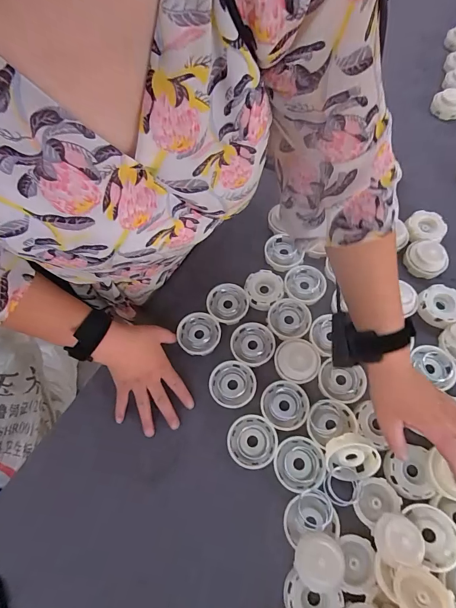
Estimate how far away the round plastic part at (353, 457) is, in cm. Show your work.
Opposite edges: (324, 457), (380, 457)
Real size ~ 6.7 cm
Size in the image = 380 - 324 = 56 px
Focal length ~ 350 px
Depth = focal length * real size / size in the image = 350 * 6.7 / 56 = 41.9 cm
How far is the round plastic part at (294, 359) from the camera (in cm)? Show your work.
Opposite edges: (274, 361), (321, 361)
Real size ~ 6.4 cm
Size in the image = 321 - 274 = 47 px
Depth = focal length * real size / size in the image = 350 * 6.4 / 47 = 47.7 cm
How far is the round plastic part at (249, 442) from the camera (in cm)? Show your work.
Opposite edges: (252, 414), (252, 470)
Real size ~ 7.1 cm
Size in the image = 470 - 414 = 56 px
Depth = focal length * real size / size in the image = 350 * 7.1 / 56 = 44.4 cm
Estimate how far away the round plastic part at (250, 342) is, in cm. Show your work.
Opposite edges: (230, 345), (275, 345)
Real size ~ 6.5 cm
Size in the image = 275 - 230 = 45 px
Depth = focal length * real size / size in the image = 350 * 6.5 / 45 = 50.6 cm
